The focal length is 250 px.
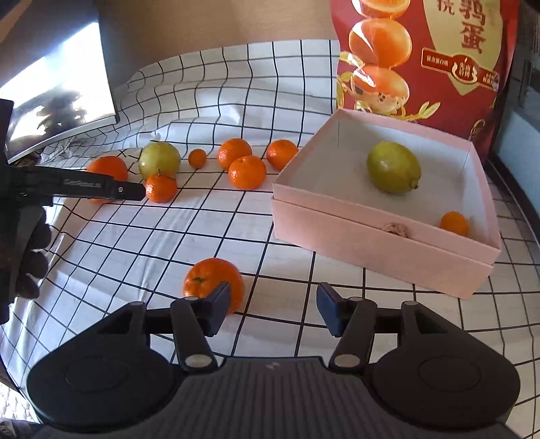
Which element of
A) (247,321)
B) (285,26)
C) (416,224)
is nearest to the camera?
(416,224)

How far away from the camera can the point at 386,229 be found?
0.175 meters

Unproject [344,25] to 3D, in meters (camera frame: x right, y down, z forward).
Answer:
(0.097, -0.271, 0.248)

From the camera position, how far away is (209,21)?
0.332 m

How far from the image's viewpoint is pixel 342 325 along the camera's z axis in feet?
0.311

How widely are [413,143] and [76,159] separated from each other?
59.6cm

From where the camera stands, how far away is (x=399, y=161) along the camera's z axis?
0.804 feet

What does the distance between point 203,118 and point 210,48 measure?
0.145 m

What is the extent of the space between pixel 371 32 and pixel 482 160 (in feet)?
0.835

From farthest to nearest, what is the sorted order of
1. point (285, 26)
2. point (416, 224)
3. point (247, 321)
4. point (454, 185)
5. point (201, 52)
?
point (201, 52) > point (285, 26) > point (454, 185) > point (247, 321) > point (416, 224)

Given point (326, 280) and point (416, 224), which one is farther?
point (326, 280)

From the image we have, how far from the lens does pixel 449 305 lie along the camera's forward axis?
0.177 metres

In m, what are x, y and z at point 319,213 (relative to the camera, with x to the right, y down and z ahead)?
(0.037, -0.011, 0.199)

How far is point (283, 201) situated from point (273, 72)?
30.7cm

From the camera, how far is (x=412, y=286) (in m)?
0.197

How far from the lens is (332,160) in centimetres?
32.1

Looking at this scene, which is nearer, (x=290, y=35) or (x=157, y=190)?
(x=157, y=190)

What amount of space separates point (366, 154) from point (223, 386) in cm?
34.7

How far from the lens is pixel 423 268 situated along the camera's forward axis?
0.180 m

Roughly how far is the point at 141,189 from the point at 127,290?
107mm

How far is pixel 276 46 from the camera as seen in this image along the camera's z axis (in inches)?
13.68

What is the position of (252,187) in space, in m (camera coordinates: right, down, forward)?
(-0.024, -0.049, 0.306)
